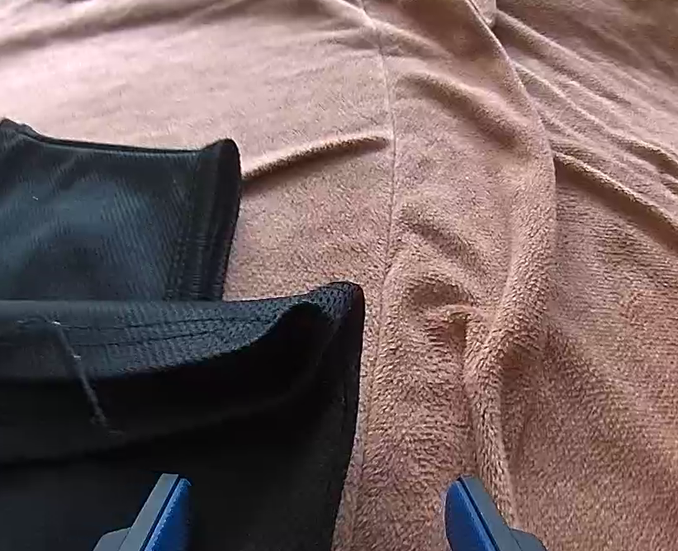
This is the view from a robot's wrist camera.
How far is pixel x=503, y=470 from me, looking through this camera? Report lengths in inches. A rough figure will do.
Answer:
5
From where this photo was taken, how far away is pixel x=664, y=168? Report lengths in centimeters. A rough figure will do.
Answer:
20
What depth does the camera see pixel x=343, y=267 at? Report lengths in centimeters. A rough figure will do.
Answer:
17
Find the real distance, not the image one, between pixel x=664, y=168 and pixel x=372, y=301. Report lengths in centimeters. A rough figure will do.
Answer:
16
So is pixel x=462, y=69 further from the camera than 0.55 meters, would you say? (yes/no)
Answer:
No
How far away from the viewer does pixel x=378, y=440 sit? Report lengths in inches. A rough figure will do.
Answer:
5
